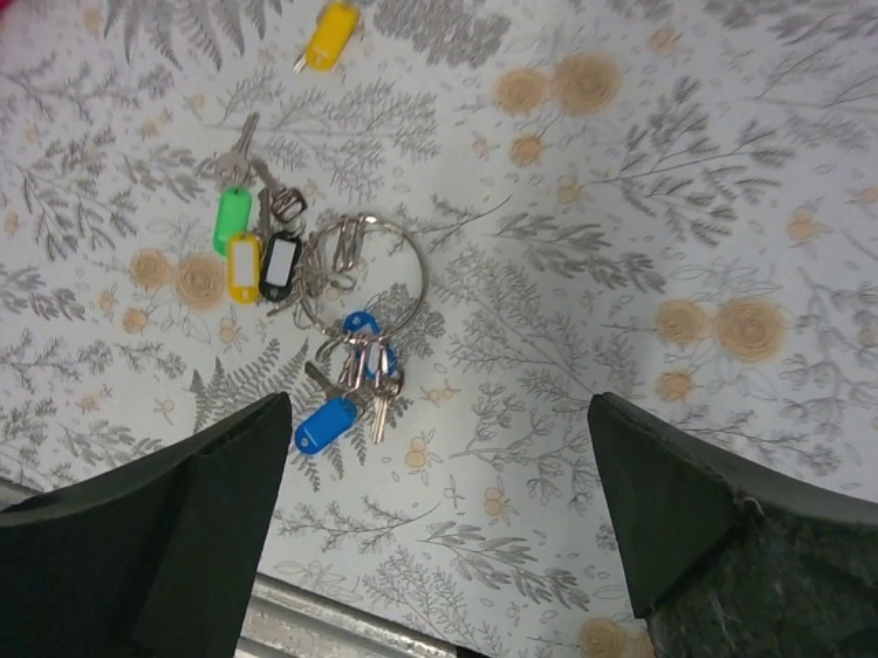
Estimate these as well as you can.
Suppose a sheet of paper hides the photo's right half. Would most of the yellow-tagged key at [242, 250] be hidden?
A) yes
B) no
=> B
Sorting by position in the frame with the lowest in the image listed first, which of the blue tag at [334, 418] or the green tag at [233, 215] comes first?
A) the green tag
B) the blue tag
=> B
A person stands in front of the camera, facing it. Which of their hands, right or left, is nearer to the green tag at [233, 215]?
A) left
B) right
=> B
